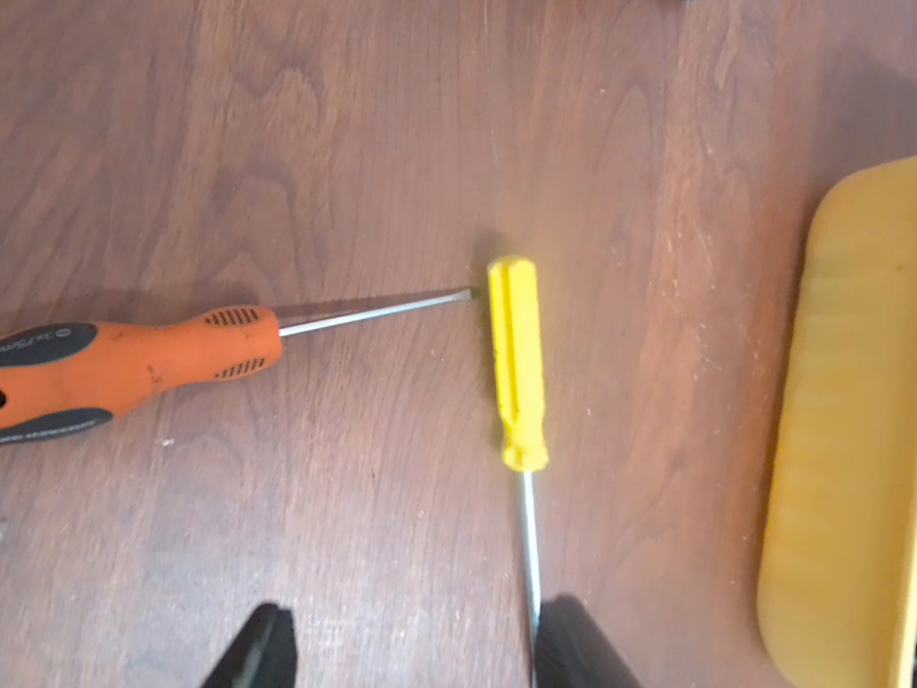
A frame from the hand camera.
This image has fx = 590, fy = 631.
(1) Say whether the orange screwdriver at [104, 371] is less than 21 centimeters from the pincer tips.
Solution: Yes
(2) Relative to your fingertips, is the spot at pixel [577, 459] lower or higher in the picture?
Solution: Higher
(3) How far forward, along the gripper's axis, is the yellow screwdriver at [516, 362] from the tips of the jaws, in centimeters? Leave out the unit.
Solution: 10.4
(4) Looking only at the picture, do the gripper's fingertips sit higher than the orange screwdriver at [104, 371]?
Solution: No
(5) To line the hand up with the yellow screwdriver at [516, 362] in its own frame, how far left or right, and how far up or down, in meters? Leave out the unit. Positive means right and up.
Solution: (+0.032, -0.023)
